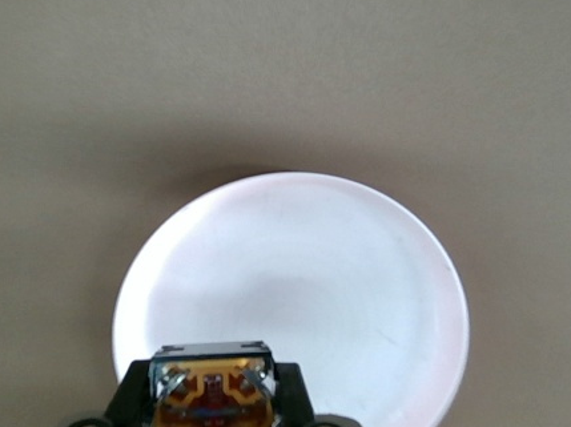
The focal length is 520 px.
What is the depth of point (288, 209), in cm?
26.6
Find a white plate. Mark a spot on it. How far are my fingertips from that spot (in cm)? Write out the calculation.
Where the fingertips would meet: pixel (219, 393), depth ≈ 16.4 cm
White plate: pixel (310, 264), depth ≈ 27.6 cm
Ahead = object depth − fingertip depth = 27.6 − 16.4 = 11.2 cm
Right of the fingertips ≈ 4.1 cm
Down from the fingertips ≈ -2.9 cm
Distance = √(ahead² + right² + down²) = √(11.2² + 4.1² + (-2.9)²) = 12.3 cm
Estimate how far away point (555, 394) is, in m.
0.30
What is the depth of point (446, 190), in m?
0.27
